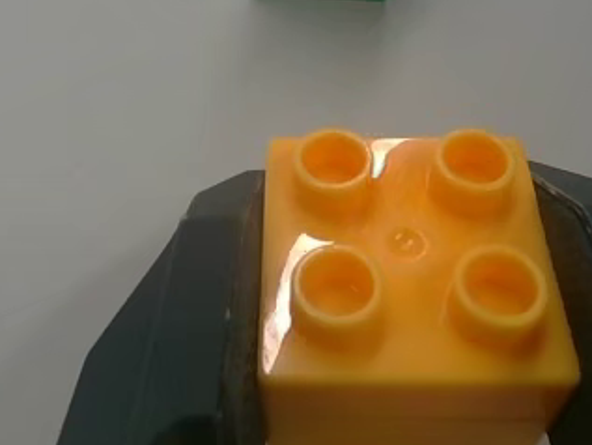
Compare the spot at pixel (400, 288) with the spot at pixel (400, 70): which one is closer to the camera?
The spot at pixel (400, 288).
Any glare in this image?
Yes, there are bright reflections on the shiny top of the block.
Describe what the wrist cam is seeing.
A yellow-orange toy building block with four hollow studs sits between dark gripper fingers over a plain light grey surface, with a bit of something green at the top edge.
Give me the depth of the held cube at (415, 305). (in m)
0.075 m.
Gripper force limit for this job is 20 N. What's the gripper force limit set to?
20 N
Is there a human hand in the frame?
No, there's no human hand in view.
